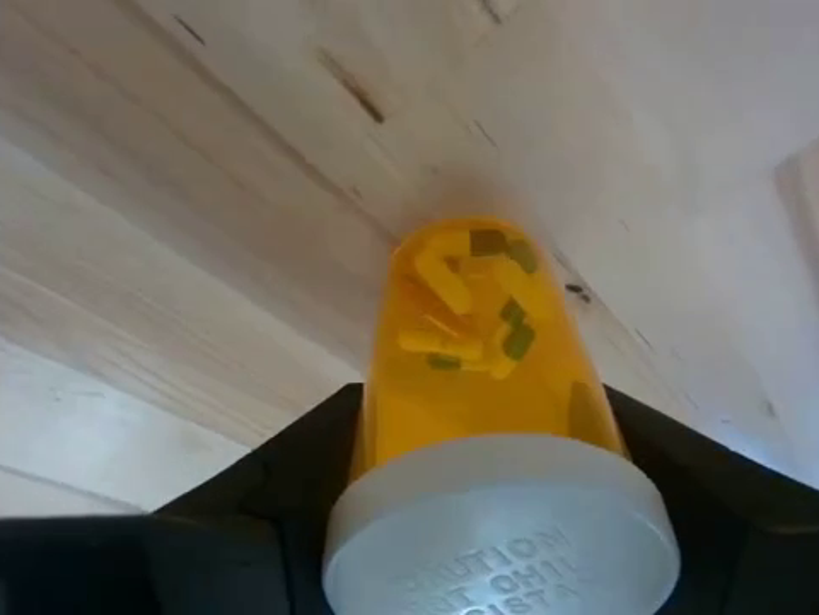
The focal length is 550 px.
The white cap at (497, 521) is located 48 millimeters from the end effector's fingertips.
